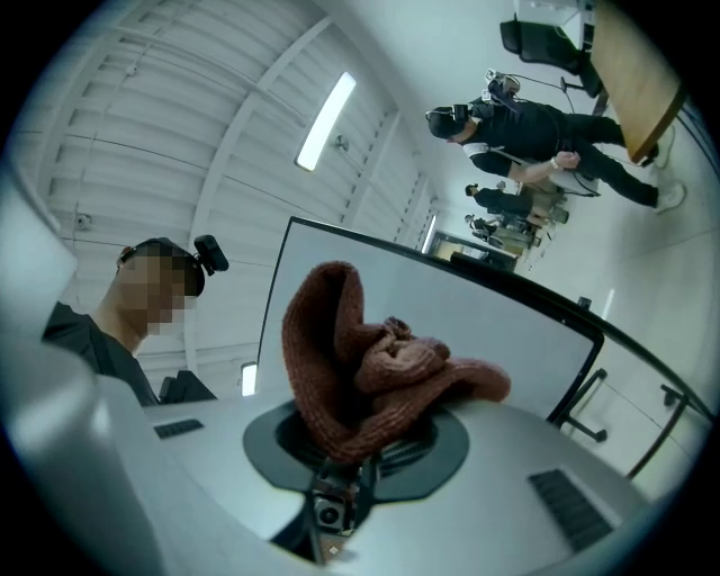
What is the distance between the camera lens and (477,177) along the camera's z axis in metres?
2.573

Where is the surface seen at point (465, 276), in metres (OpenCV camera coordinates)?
(0.191, -0.017, 0.271)

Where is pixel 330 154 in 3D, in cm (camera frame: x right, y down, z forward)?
(-32.7, -156.7, 172.3)

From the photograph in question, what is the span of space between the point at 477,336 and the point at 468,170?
3.759 metres

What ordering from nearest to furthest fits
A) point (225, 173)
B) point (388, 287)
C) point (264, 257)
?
1. point (388, 287)
2. point (225, 173)
3. point (264, 257)

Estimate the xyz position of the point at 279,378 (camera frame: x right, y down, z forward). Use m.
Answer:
(-0.317, 0.379, 0.605)

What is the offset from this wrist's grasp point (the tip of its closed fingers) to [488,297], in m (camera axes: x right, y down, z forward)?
(0.231, -0.032, 0.141)

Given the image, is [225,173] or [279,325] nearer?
[279,325]

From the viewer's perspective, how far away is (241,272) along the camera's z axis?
5.048 feet

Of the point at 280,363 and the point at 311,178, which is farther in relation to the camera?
the point at 311,178

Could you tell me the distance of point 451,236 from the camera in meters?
4.572

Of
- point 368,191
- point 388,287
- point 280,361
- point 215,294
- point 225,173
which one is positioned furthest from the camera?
point 368,191

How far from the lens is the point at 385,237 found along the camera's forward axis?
11.076ft

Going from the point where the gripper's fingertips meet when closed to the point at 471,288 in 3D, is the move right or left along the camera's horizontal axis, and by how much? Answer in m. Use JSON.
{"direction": "right", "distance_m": 0.207}

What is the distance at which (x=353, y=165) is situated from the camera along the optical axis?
6.727 ft

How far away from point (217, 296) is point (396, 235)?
11.284ft

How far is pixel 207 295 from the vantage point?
1.330m

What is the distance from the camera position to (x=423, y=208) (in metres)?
4.193

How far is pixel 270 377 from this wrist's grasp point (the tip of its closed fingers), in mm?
753

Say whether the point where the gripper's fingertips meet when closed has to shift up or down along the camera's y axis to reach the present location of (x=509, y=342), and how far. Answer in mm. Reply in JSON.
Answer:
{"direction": "down", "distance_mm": 43}

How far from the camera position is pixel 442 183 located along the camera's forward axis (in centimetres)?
345.9

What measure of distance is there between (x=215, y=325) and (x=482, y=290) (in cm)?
216.0

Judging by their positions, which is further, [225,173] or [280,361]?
[225,173]

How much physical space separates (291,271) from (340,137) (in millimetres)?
1592

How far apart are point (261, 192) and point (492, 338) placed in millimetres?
1892

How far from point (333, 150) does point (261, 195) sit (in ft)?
3.441

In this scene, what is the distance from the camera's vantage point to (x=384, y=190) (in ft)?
8.980
